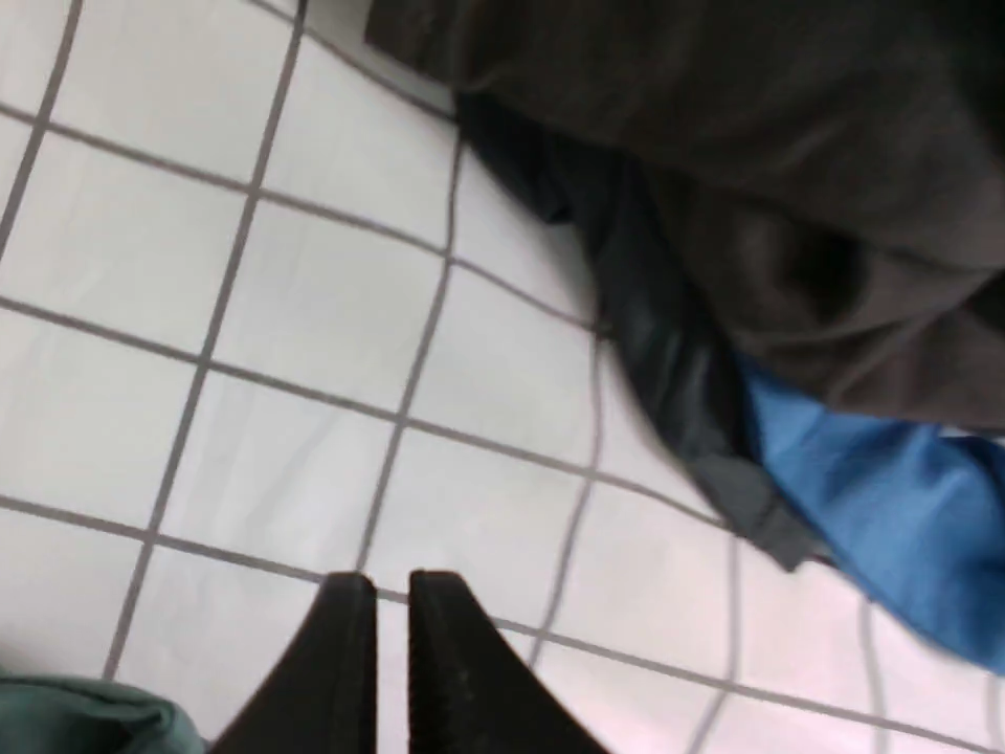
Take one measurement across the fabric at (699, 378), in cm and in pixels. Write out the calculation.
Real span ≈ 12.7 cm
Edge pixels: (531, 121), (812, 551)
Span in pixels = sqrt((812 - 531)^2 + (551 - 121)^2) = 514 px
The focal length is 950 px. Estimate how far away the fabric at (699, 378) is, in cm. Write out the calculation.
Distance = focal length * real span / span in pixels = 950 * 12.7 / 514 = 23.5 cm
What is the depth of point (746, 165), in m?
0.204
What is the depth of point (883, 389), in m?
0.220
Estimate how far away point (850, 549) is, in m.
0.238
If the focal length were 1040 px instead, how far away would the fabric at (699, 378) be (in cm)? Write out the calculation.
Distance = focal length * real span / span in pixels = 1040 * 12.7 / 514 = 25.7 cm
